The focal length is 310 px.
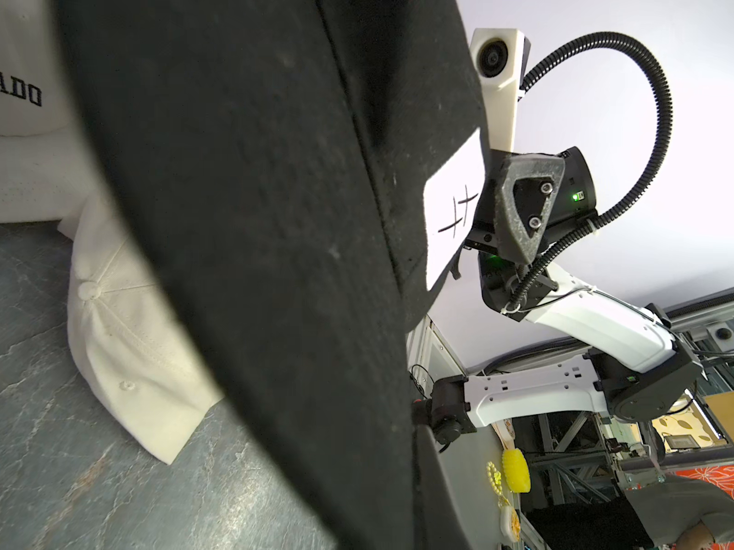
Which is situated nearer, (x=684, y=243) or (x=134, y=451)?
(x=134, y=451)

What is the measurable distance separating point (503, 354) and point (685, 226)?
1.594ft

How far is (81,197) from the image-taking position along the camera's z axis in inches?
12.74

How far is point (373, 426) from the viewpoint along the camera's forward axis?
0.203ft

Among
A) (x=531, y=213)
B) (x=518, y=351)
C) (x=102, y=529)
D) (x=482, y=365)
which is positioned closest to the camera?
(x=531, y=213)

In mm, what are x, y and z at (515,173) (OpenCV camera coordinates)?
(71, -45, 141)

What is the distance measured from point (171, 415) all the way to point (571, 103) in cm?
69.7

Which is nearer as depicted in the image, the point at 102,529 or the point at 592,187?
the point at 592,187

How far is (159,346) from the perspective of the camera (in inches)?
10.76

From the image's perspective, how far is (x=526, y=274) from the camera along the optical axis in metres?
0.27

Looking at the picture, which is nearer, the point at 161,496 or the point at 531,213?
the point at 531,213

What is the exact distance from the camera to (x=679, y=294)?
60.2cm

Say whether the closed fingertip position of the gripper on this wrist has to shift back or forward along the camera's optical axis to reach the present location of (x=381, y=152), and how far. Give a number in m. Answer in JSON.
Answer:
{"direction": "back", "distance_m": 0.021}

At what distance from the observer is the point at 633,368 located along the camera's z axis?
0.35 metres

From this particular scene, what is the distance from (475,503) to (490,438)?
0.21m

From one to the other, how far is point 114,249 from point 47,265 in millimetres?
81

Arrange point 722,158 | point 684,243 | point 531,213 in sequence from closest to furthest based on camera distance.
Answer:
point 531,213 < point 722,158 < point 684,243

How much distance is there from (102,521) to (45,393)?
4.11 inches

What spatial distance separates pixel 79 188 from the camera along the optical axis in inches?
12.82

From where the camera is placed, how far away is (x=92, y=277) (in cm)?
26.3

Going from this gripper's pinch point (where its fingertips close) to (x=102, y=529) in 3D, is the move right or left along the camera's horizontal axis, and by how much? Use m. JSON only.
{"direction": "left", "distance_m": 0.211}

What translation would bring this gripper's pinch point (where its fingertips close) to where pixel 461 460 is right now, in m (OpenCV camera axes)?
(0.210, 0.347, 0.599)

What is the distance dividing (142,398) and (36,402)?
0.219 feet

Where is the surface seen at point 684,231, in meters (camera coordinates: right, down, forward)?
(0.611, -0.079, 0.542)

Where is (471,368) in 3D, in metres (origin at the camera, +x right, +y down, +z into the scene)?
(0.318, 0.263, 0.911)

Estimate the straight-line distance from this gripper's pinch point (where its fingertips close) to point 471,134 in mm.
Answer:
101

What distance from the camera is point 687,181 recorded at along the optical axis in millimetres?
503
